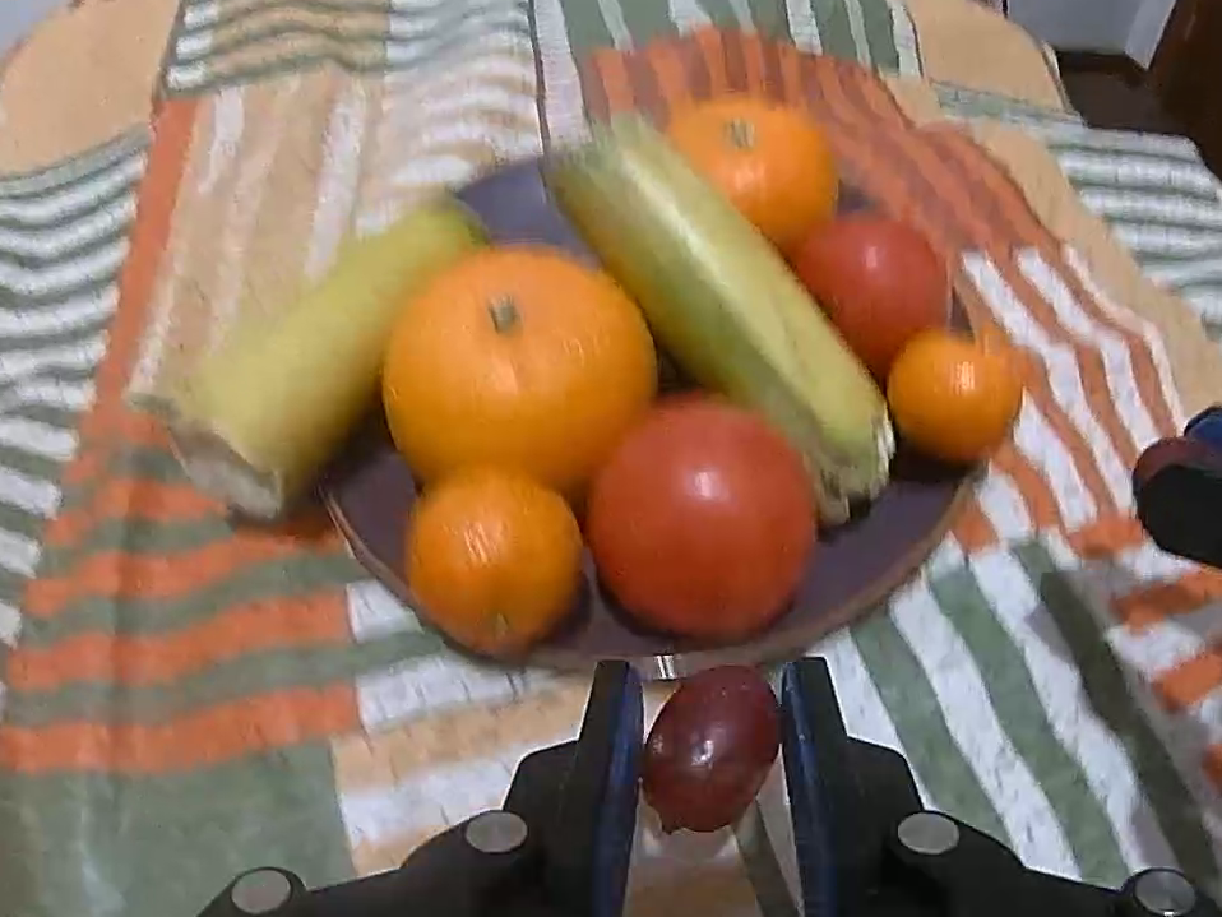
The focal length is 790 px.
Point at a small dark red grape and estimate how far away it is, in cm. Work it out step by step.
Pixel: (712, 763)
Edge pixels: (656, 723), (764, 777)
Size in the image = sqrt((764 - 656)^2 + (777 - 723)^2) = 121 px
Actual size: about 1.8 cm
Distance from the camera = focal length * actual size / size in the image = 790 * 1.8 / 121 = 11.8 cm
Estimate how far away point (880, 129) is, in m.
0.323
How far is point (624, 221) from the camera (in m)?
0.180
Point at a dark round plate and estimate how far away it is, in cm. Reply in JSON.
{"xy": [894, 543], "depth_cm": 18.6}
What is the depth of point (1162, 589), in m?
0.192
